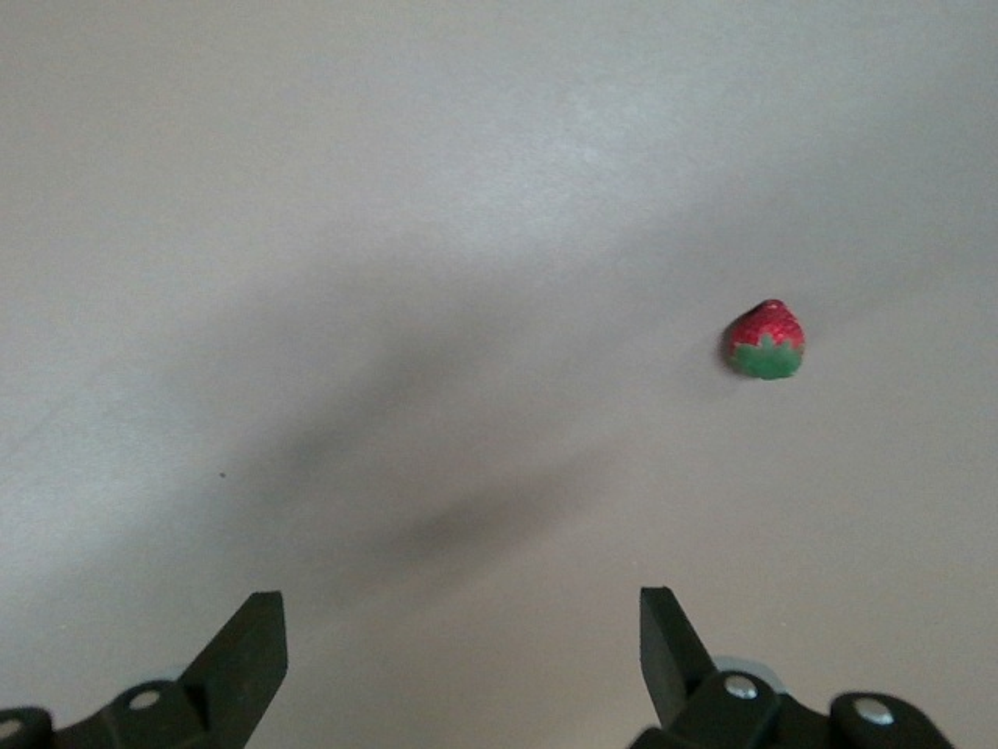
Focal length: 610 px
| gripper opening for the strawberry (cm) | 3.1 |
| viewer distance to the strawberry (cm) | 26.4 |
